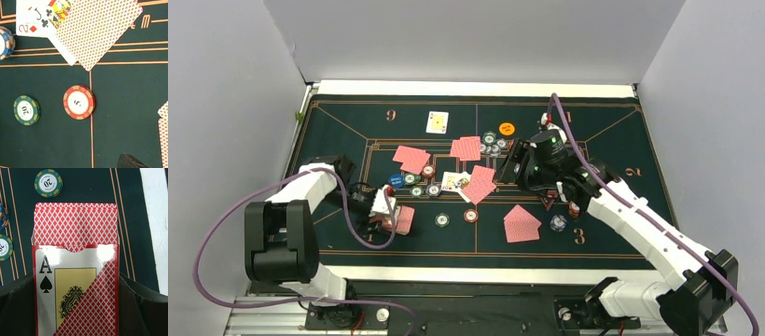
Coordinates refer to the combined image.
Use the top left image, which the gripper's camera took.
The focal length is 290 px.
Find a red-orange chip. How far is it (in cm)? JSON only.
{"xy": [78, 101], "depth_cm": 33.8}
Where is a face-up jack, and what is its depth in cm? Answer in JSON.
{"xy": [43, 9], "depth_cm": 34.2}
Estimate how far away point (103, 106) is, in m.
0.330
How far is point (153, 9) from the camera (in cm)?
27.9
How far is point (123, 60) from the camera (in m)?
0.306
